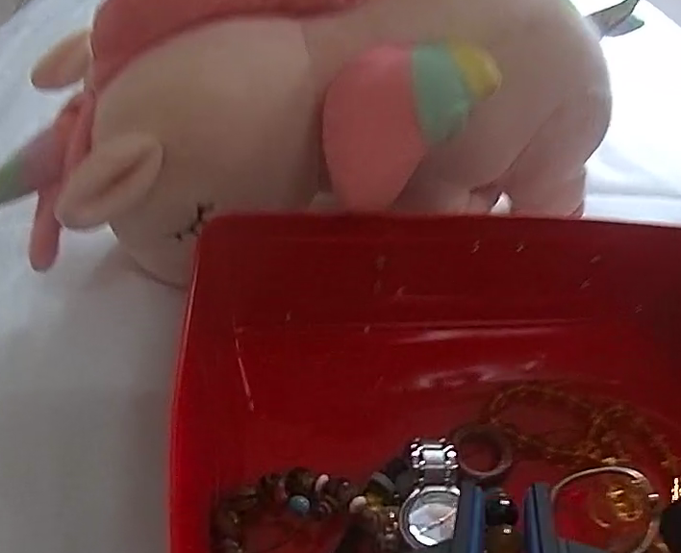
Please compare the surface at column 121, row 293 and the surface at column 613, row 436 and say which is nearer to the camera. Tell me briefly.
Answer: The surface at column 613, row 436.
The surface at column 435, row 311 to the surface at column 125, row 122, how far? Tell me briefly.
Answer: approx 16.2 centimetres
Given the surface at column 662, row 90 and the surface at column 246, row 458, return the one closer to the camera. Tell me briefly.
Answer: Looks like the surface at column 246, row 458.
Which one is more in the foreground, the surface at column 435, row 311 or the surface at column 241, row 487? Answer in a sentence.
Answer: The surface at column 241, row 487 is the nearer one.
is the surface at column 125, row 122 further away than 40 centimetres from cam
Write 1 for yes and 0 for no.
Answer: 0
Judging from the image, how far is the surface at column 246, row 458 from the surface at column 662, row 90? Tell me briefly.
Answer: Straight line: 57.8 centimetres.
In three-dimensional space, how far apart are the surface at column 121, row 293 and the surface at column 613, row 436? Answer in a sentence.
Answer: I'd say 24.8 centimetres.
